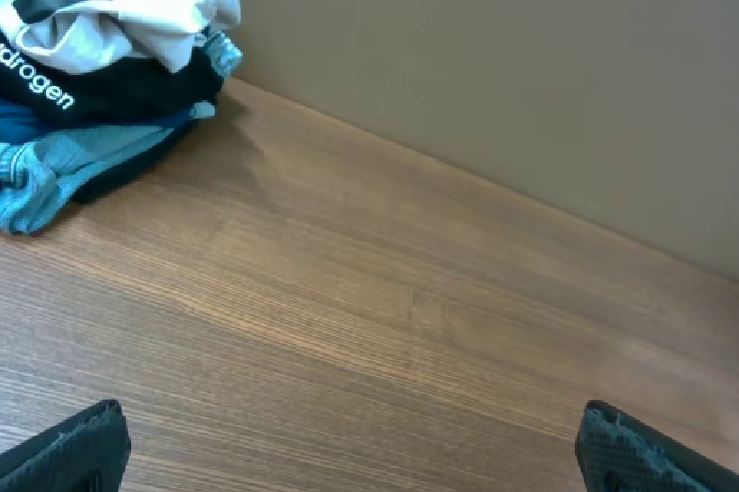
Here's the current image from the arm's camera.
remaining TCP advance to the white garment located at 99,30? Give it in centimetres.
24.9 centimeters

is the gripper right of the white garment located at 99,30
Yes

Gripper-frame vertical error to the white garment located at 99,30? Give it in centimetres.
7.3 centimeters up

